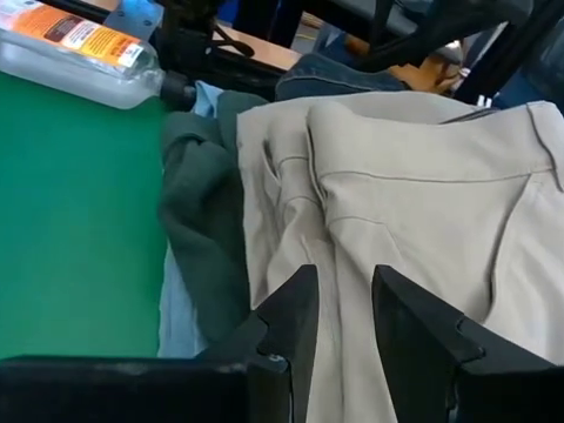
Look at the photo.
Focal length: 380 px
Operator: How far off is the spot at [227, 173] from whoever took this picture (millimetres)? Format: JSON
Robot: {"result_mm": 264}
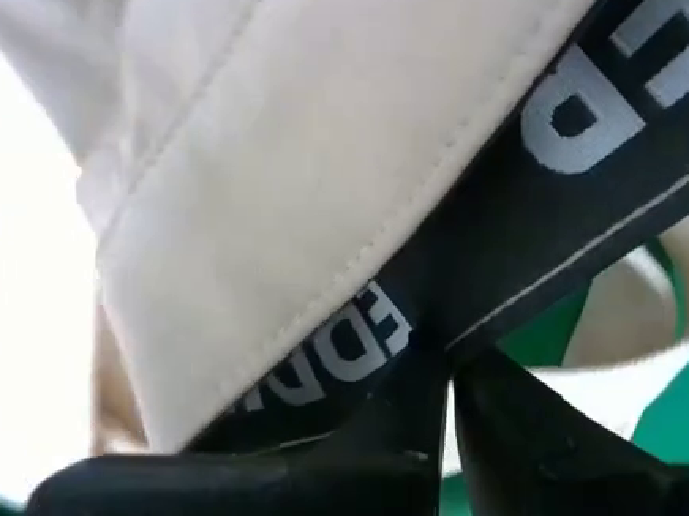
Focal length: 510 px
Operator: How far off is the spot at [667, 300] from whoever took this picture (millimetres)? Format: JSON
Robot: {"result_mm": 129}
